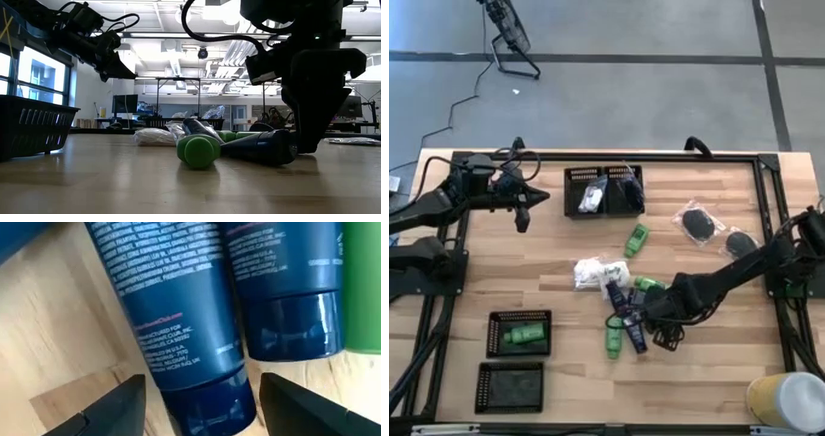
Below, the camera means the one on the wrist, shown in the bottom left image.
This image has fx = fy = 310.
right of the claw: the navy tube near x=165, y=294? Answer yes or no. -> No
